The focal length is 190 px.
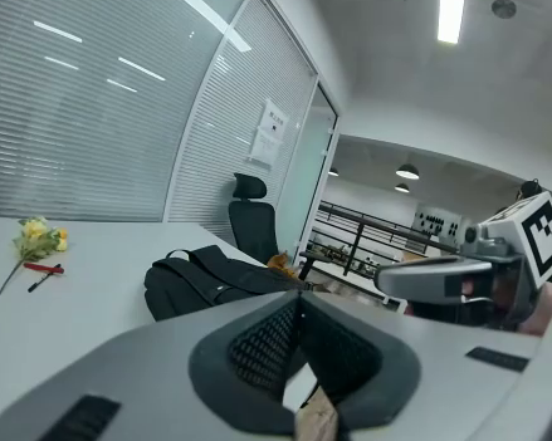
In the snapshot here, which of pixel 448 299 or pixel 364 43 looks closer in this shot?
pixel 448 299

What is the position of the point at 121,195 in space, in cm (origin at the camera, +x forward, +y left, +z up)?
(76.8, 73.1, 10.3)

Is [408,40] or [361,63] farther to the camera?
[361,63]

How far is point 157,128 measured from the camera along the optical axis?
2.593ft

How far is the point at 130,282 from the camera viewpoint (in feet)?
1.551

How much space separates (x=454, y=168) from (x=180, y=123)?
15.945 feet

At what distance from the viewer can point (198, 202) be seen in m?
1.158

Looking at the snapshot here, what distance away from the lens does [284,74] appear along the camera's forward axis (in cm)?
132.3

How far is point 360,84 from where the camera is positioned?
2.414 m

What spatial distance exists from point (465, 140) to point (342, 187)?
3.180 metres

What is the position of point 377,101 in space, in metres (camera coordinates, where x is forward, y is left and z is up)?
(2.287, -1.520, 1.798)

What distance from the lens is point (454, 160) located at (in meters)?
1.810

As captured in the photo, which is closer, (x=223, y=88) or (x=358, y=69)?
(x=223, y=88)

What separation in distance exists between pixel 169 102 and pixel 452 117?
10.463 feet

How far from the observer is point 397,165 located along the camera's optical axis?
362.9 centimetres

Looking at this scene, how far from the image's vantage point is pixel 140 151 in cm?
76.8

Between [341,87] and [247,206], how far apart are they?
2.233 m

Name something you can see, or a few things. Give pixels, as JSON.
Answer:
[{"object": "backpack", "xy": [211, 275]}]
